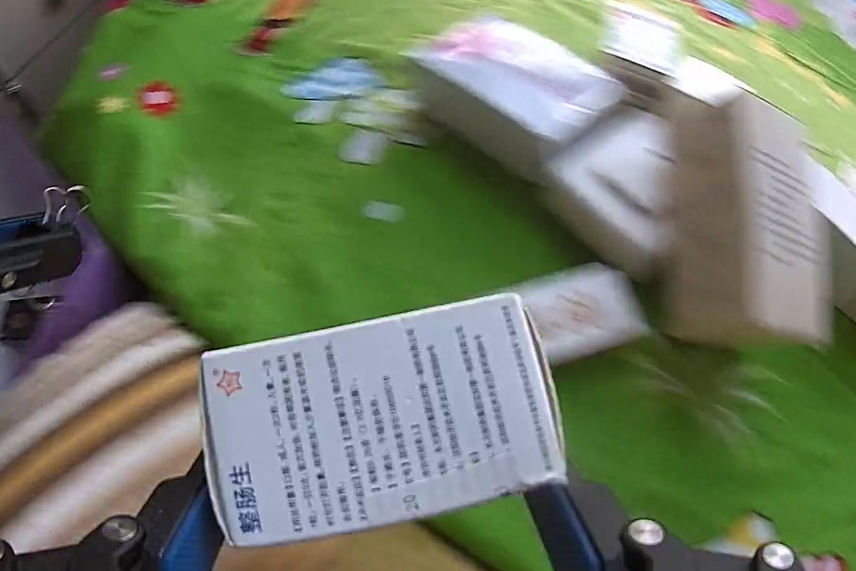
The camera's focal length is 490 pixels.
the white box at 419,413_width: 3.8 cm
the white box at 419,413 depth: 8.8 cm
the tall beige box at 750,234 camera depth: 13.1 cm
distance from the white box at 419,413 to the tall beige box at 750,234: 13.3 cm
